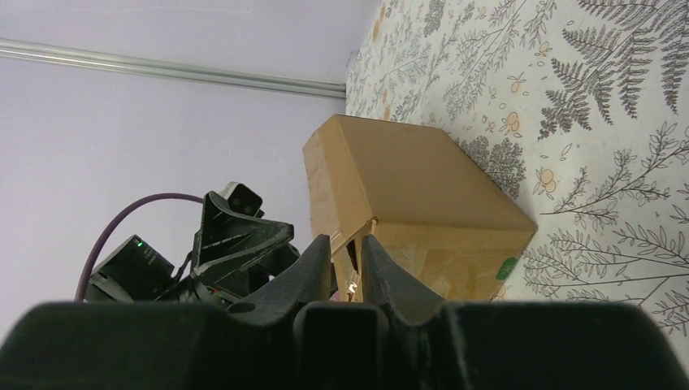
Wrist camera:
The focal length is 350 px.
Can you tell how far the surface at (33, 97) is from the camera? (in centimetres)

That's 79.7 cm.

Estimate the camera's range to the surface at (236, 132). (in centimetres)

It's roughly 88.8 cm from the lens.

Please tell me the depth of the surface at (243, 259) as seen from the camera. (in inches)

It's 11.1 in away.

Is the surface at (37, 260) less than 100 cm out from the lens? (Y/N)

Y

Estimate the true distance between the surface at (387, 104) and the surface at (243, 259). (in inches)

Roughly 14.5 in.

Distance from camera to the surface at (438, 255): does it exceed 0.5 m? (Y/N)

N

